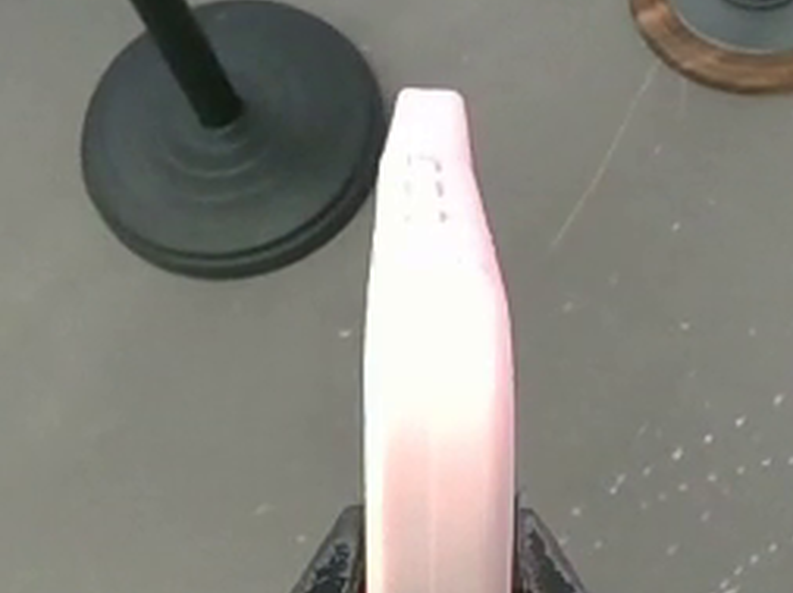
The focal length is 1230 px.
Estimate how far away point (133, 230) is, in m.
0.437
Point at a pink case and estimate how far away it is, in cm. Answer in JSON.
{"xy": [437, 318], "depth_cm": 10.0}
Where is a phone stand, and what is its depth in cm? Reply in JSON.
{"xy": [750, 4], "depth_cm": 45.1}
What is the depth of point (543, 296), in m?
0.429
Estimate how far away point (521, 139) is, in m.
0.452
